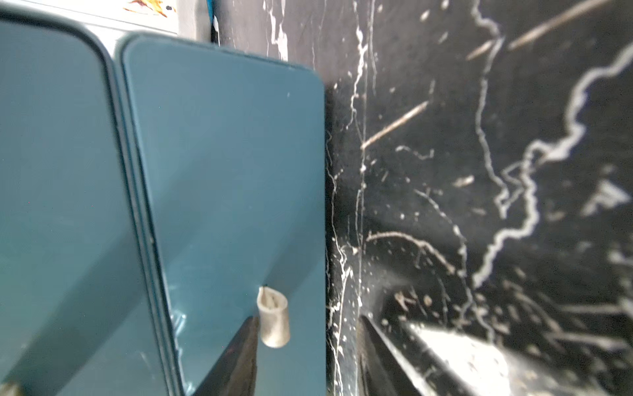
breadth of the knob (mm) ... 11
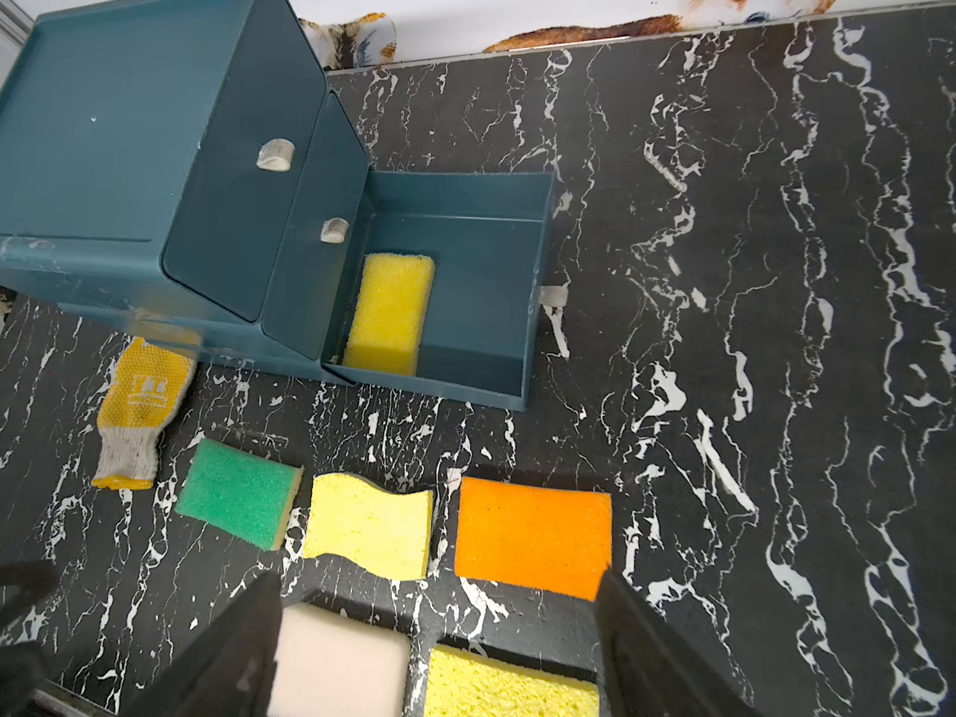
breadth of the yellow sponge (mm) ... 69
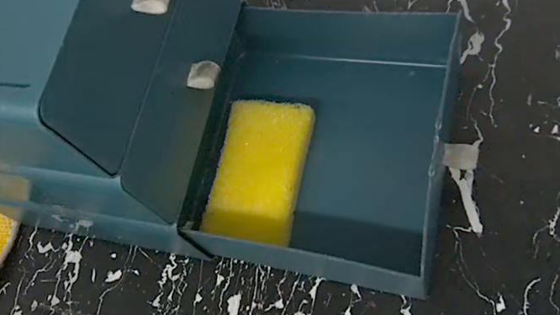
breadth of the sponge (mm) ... 70
